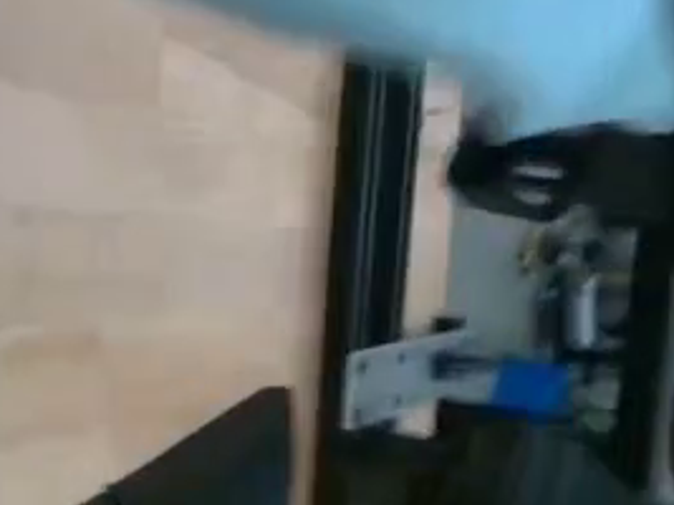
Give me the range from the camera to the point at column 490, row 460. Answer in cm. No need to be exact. 48cm
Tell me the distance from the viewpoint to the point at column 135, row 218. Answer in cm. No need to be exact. 38cm
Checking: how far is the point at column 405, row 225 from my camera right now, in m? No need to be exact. 0.56m
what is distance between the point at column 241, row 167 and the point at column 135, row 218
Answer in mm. 77mm
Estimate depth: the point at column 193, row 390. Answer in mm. 421mm
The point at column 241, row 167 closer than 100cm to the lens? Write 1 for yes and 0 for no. 1
